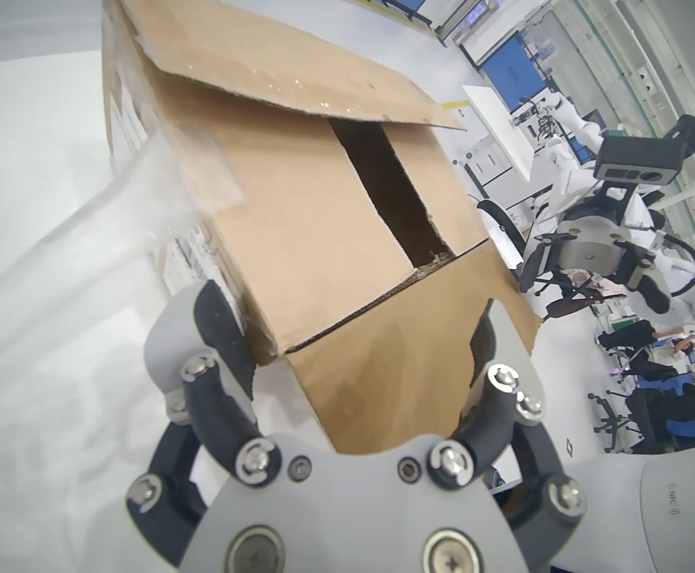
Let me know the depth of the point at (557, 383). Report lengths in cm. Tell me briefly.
From the lens, the point at (557, 383) is about 233.9 centimeters away.

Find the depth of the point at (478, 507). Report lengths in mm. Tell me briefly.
The distance from the camera to the point at (478, 507) is 50 millimeters.

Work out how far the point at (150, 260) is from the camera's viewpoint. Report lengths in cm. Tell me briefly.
The depth of the point at (150, 260) is 23.1 centimeters.

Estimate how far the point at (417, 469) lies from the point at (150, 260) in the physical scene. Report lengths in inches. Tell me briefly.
Straight-line distance, the point at (150, 260) to the point at (417, 469): 10.8 inches.

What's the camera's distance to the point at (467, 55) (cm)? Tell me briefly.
The distance between the lens and the point at (467, 55) is 448.1 centimeters.

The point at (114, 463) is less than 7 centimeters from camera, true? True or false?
False.

